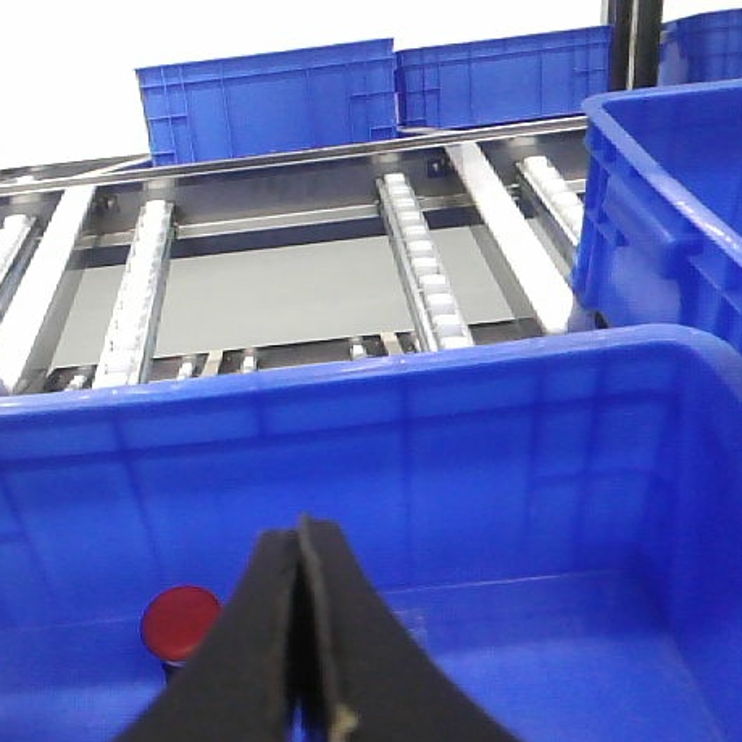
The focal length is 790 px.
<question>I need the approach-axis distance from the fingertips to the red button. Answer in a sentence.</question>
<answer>The axial distance from the jaws to the red button is 0.214 metres.</answer>
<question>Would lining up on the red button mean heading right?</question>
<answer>nope</answer>
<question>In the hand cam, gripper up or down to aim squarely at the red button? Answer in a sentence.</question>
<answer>To point straight at the red button, the robot's hand shifts in its camera picture down.</answer>
